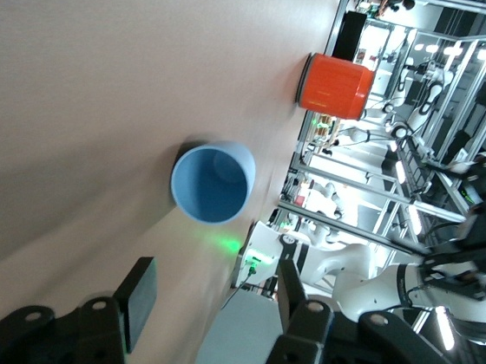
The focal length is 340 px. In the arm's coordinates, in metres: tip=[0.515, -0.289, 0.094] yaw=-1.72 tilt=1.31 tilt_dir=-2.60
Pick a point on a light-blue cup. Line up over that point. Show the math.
Light-blue cup: at (213, 177)
Going straight down, the gripper lands at: (53, 217)
Error right in the picture ≈ 0.150 m
Error up in the picture ≈ -0.156 m, ignoring height (the point only appears above the landing spot because of the viewpoint)
Picture right, in the arm's axes = (cos(yaw), sin(yaw)) = (cos(-1.72), sin(-1.72)) = (-0.149, -0.989)
Picture up, in the arm's axes = (-sin(yaw), cos(yaw)) = (0.989, -0.149)
Move = error right * picture right + error up * picture up = 0.150 * (-0.149, -0.989) + (-0.156) * (0.989, -0.149) = (-0.177, -0.125) m
New position = tip + move = (0.515, -0.289) + (-0.177, -0.125) = (0.338, -0.414) m
Distance to move = sqrt((-0.177)^2 + (-0.125)^2) = 0.217 m
Lined up already (within 0.02 m)? 0.217 >= 0.02, so no
